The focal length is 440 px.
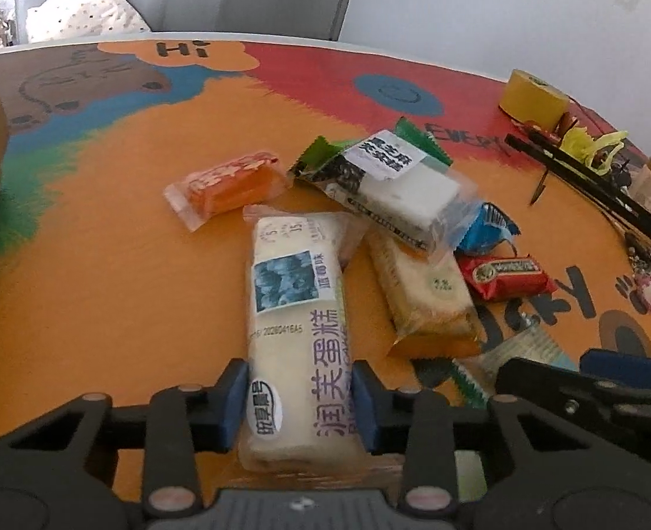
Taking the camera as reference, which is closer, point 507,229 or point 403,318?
point 403,318

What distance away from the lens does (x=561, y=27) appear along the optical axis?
79.3cm

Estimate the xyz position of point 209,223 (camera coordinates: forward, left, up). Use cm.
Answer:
(22.7, 6.2, 2.2)

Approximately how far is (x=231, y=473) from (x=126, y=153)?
205 mm

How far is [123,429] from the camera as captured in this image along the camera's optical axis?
3.38 inches

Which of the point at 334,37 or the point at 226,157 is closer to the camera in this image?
the point at 226,157

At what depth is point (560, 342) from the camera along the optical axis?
0.235m

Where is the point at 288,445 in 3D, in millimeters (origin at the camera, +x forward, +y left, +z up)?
(124, 11, -54)

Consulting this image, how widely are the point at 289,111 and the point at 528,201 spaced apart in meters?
0.210

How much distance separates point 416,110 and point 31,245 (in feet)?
1.140

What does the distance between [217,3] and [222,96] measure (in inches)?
23.78

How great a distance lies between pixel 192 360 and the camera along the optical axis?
171 mm

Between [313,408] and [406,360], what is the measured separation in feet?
0.257

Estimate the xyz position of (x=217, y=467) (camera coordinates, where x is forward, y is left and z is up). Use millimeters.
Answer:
(140, 38, -72)

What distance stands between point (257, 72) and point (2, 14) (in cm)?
151.9

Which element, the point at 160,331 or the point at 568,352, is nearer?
the point at 160,331

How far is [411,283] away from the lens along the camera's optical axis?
20.0cm

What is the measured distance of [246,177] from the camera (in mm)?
224

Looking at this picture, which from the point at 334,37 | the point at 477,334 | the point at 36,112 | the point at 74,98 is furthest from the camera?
the point at 334,37

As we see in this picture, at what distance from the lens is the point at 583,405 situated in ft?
0.385

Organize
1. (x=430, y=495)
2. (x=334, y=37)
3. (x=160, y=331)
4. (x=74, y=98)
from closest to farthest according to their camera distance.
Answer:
(x=430, y=495)
(x=160, y=331)
(x=74, y=98)
(x=334, y=37)

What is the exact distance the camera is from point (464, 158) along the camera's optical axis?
1.167ft

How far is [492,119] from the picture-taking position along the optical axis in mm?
447
